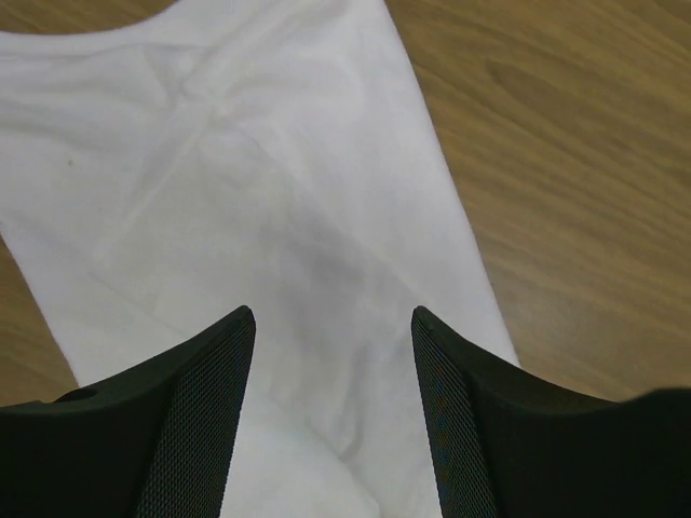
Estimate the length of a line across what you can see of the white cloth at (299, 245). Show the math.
Real span ≈ 20.5 cm
Edge pixels: (52, 333), (455, 191)
Apparent span = √((455 - 52)² + (333 - 191)²) = 427 px
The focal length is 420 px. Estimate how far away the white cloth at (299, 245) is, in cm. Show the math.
Distance from the camera = focal length · real span / apparent span = 420 · 20.5 / 427 = 20.2 cm
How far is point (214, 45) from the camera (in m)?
0.194
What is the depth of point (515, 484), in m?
0.061
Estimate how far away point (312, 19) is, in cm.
19.6
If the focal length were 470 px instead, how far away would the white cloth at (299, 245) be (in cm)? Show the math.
Distance from the camera = focal length · real span / apparent span = 470 · 20.5 / 427 = 22.6 cm
